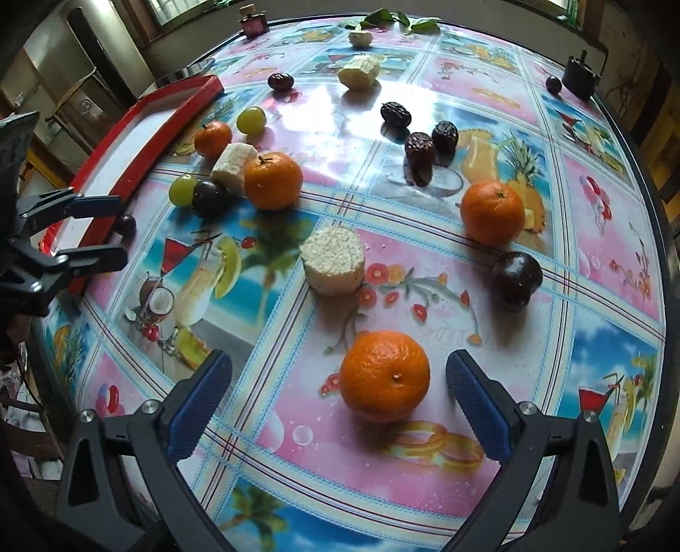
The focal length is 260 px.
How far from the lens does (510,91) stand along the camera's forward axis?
0.184 meters

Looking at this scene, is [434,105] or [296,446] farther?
[434,105]

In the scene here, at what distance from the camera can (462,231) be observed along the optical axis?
0.133 meters

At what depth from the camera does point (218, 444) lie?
105mm

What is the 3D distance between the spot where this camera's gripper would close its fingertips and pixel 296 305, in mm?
32

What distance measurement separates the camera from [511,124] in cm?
16.1

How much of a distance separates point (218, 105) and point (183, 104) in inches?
1.80

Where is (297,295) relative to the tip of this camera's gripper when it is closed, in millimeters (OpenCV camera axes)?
(-21, -29, 4)

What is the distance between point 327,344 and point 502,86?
31.8cm

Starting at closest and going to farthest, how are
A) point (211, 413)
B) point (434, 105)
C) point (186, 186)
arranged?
point (211, 413) → point (186, 186) → point (434, 105)

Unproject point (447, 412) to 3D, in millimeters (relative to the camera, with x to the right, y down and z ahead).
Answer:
(51, 61, 101)

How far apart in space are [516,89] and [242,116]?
11.69 inches

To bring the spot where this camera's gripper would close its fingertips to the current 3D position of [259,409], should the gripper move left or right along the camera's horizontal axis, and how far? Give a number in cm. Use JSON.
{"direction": "left", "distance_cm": 3.9}

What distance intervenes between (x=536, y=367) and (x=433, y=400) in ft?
0.193

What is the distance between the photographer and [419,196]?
0.474ft

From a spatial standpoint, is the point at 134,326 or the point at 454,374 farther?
the point at 134,326

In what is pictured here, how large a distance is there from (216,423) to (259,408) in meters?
0.028

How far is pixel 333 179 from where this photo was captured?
15.8 centimetres

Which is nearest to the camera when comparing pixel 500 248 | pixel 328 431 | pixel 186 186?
pixel 328 431

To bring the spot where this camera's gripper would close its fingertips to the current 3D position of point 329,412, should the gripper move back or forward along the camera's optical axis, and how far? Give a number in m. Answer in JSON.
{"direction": "back", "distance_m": 0.020}

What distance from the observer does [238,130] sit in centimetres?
18.3

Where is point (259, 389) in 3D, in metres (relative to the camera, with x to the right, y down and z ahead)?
(-0.038, 0.054, 0.116)

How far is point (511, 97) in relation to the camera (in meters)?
0.179

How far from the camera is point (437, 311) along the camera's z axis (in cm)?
12.0

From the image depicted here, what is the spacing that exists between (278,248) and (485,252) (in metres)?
0.116

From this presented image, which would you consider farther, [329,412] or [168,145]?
[168,145]

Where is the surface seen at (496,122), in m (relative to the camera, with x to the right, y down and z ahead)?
(0.137, -0.135, 0.163)
